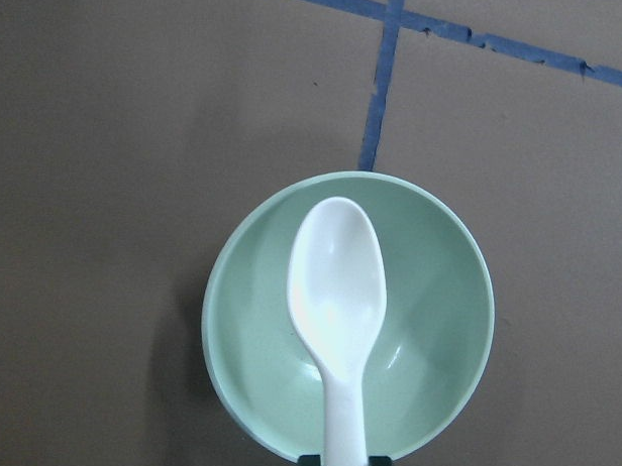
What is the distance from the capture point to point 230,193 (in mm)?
257

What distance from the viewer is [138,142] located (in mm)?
248

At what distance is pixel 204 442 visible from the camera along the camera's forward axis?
0.258 m

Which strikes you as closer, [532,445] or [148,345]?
[148,345]

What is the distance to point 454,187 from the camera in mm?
280

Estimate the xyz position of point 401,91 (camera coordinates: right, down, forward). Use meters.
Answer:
(0.052, -0.082, 0.273)

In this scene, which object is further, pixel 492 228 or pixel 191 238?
pixel 492 228

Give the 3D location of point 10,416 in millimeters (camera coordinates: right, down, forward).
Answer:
(-154, 94, 240)

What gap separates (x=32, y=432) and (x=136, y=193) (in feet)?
0.442

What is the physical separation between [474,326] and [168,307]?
0.159 m

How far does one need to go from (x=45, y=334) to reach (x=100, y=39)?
0.155 metres

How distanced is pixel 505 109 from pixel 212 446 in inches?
10.23

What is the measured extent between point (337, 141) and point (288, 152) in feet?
0.096

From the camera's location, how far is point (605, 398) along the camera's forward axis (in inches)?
11.94

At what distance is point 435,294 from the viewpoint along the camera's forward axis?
24.6 centimetres

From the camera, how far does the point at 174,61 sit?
25.0 centimetres

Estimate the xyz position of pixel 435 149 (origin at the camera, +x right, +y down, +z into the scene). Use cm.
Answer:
(7.4, -4.9, 27.8)

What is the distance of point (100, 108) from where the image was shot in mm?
244

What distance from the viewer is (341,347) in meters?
0.162

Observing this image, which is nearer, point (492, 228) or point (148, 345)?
point (148, 345)

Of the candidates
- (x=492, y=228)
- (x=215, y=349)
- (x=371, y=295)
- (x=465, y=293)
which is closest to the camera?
(x=371, y=295)

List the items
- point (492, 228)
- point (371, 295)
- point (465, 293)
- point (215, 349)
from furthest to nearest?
point (492, 228), point (465, 293), point (215, 349), point (371, 295)

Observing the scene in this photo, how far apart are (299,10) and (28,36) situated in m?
0.141
